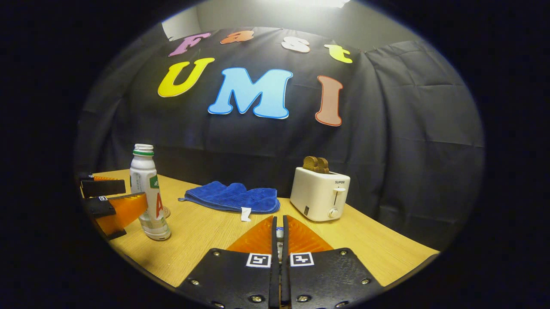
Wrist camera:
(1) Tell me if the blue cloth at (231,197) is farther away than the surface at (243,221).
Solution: yep
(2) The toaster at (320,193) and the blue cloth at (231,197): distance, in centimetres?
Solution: 26.6 centimetres
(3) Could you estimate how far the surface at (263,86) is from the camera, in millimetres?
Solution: 567 millimetres
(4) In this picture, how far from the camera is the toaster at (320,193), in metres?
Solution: 0.360 metres
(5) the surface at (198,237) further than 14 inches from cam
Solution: nope
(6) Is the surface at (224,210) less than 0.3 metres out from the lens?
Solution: nope
